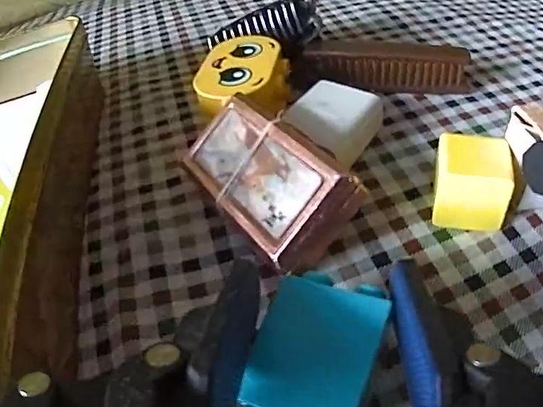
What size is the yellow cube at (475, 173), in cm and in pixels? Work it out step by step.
True span ≈ 3.7 cm
Opposite edges: (471, 229), (478, 136)
Span in pixels = sqrt((478 - 471)^2 + (229 - 136)^2) = 93 px
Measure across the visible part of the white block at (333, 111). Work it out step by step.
True span ≈ 3.8 cm
Opposite edges: (308, 91), (371, 140)
Span in pixels = sqrt((371 - 308)^2 + (140 - 91)^2) = 80 px
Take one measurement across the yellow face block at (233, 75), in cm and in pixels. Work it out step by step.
True span ≈ 4.5 cm
Opposite edges: (194, 76), (286, 75)
Span in pixels = sqrt((286 - 194)^2 + (76 - 75)^2) = 92 px
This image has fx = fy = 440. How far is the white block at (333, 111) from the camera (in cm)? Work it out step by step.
Depth = focal length * true span / span in pixels = 440 * 3.8 / 80 = 20.9 cm
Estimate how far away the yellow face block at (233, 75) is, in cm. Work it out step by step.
Depth = focal length * true span / span in pixels = 440 * 4.5 / 92 = 21.5 cm
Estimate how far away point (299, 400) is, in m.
0.093
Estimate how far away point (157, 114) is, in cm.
23.4
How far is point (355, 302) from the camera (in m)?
0.113
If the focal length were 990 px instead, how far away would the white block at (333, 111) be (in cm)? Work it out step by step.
Depth = focal length * true span / span in pixels = 990 * 3.8 / 80 = 47.0 cm
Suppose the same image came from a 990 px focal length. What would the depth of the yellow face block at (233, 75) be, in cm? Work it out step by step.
Depth = focal length * true span / span in pixels = 990 * 4.5 / 92 = 48.4 cm
